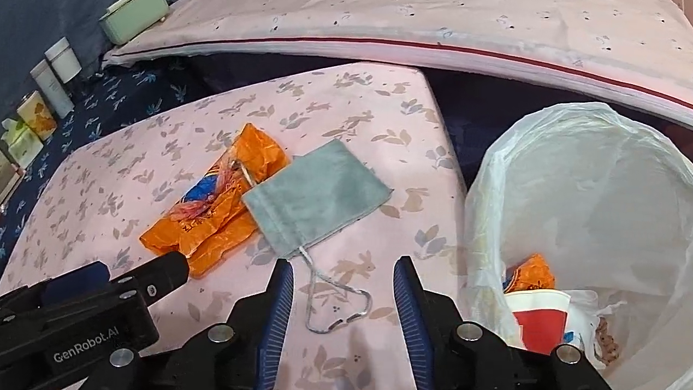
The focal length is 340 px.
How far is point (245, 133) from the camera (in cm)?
31.0
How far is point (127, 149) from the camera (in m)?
0.412
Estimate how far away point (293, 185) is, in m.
0.258
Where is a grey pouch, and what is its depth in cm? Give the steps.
Position in the image: (326, 189)
Edge pixels: (278, 255), (387, 200)
Size in the image = sqrt((387 - 278)^2 + (255 - 200)^2) = 122 px
Actual size ≈ 8.8 cm
Depth = focal length * actual size / size in the image = 340 * 8.8 / 122 = 24.5 cm
